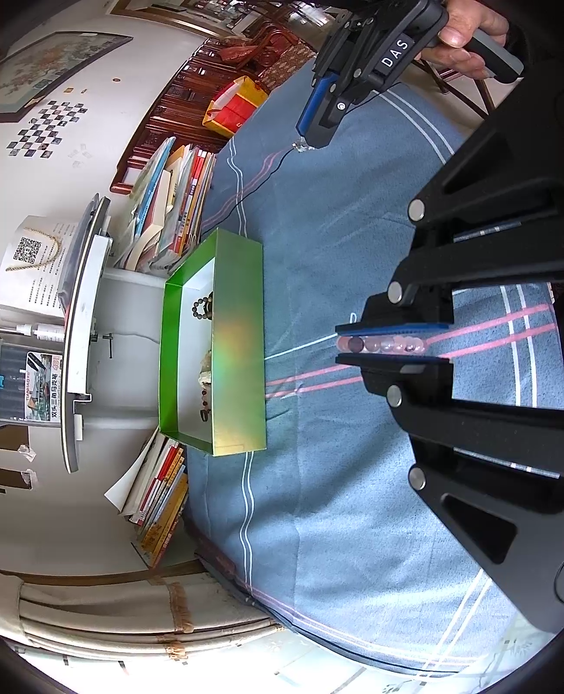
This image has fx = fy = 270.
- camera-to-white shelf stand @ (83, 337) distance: 29.8cm.
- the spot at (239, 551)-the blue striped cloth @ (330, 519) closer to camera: The blue striped cloth @ (330, 519).
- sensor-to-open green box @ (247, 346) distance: 31.1cm.
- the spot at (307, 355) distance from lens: 27.5cm.
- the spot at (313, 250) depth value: 28.2cm.
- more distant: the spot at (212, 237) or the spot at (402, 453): The spot at (212, 237).
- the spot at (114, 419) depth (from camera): 47.9cm.
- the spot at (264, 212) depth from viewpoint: 36.4cm.
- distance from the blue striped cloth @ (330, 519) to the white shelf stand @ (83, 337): 37.6cm.
